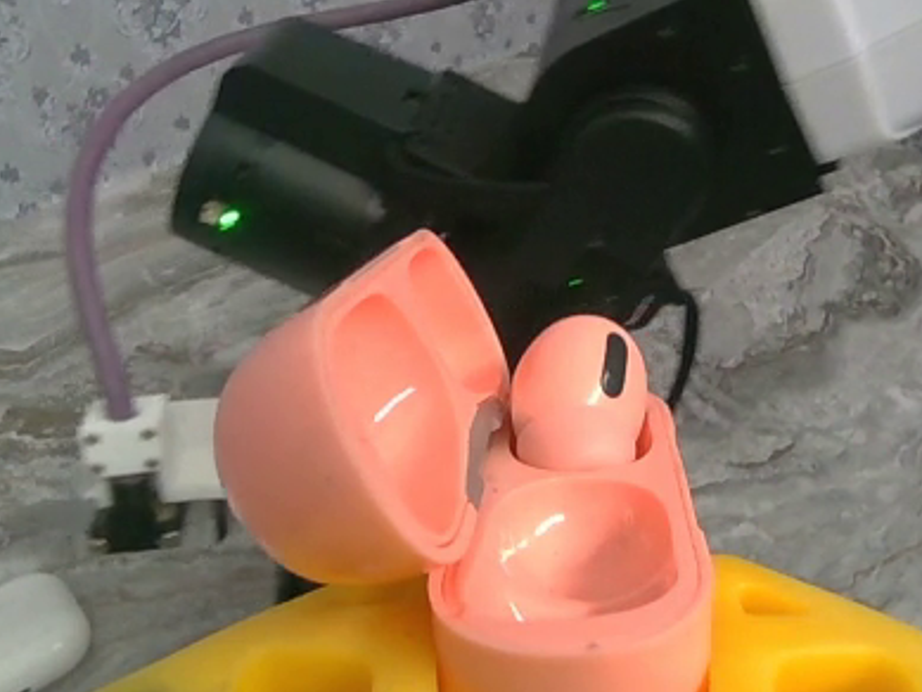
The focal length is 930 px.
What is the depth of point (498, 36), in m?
0.847
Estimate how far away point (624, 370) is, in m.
0.099
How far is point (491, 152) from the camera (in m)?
0.251
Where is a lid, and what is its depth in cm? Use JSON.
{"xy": [349, 415], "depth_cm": 6.1}
